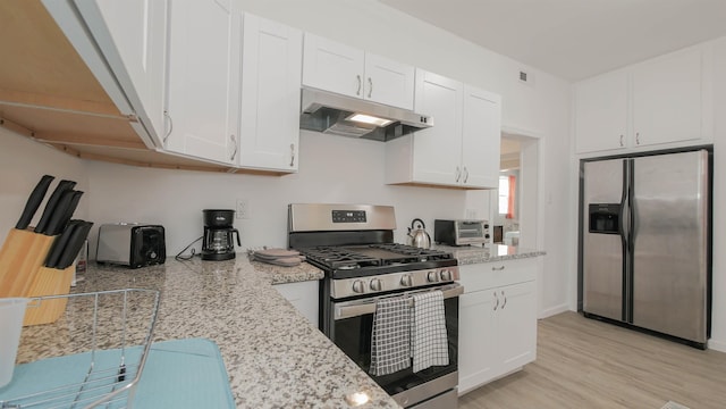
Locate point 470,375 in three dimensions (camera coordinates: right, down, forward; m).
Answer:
(0.68, 1.08, 1.93)

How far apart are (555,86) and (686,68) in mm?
1102

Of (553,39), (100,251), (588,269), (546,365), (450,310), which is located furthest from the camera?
(588,269)

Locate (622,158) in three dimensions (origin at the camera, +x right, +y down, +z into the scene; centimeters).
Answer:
(279, -49, 329)

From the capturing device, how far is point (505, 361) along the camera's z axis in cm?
212

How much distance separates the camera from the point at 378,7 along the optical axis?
242 cm

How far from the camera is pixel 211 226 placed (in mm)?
1687

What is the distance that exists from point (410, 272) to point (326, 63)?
4.33 ft

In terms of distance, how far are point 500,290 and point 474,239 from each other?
0.58m

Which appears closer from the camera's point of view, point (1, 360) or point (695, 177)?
point (1, 360)

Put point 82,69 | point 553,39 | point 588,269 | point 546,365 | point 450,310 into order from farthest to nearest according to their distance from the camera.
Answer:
1. point 588,269
2. point 553,39
3. point 546,365
4. point 450,310
5. point 82,69

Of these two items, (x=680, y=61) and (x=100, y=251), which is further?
(x=680, y=61)

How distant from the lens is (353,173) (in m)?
2.36

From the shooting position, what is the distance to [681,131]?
3.00 metres

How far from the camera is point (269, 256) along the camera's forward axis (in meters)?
1.59

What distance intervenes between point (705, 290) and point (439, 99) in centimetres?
296

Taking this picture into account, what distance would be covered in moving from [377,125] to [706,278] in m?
3.29

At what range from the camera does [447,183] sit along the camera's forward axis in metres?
2.38

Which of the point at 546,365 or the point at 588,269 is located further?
the point at 588,269

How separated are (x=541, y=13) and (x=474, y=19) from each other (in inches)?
20.9

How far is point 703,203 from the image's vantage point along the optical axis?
8.91 ft

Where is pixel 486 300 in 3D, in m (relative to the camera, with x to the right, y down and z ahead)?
(0.80, 0.63, 2.00)

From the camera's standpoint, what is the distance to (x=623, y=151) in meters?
3.41
